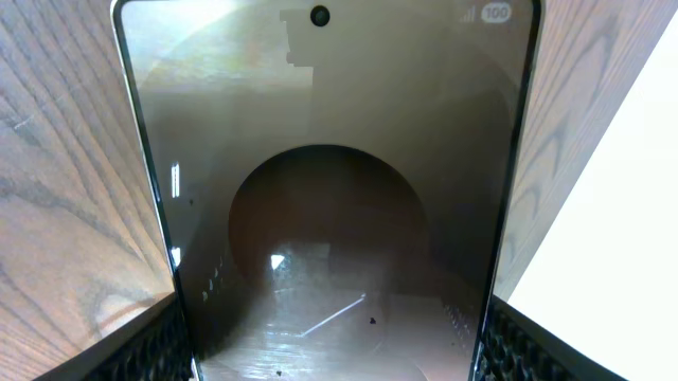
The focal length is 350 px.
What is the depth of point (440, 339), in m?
0.098
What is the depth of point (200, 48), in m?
0.072
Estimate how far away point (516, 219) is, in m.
0.499
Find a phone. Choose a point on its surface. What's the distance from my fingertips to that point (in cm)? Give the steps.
Where the fingertips would meet: at (337, 312), depth ≈ 9.5 cm
Phone: at (331, 109), depth ≈ 7.6 cm
Ahead = object depth - fingertip depth = 7.6 - 9.5 = -1.9 cm
Right of the fingertips ≈ -0.1 cm
Down from the fingertips ≈ -5.2 cm
Straight-line distance = √(ahead² + right² + down²) = √((-1.9)² + (-0.1)² + (-5.2)²) = 5.5 cm
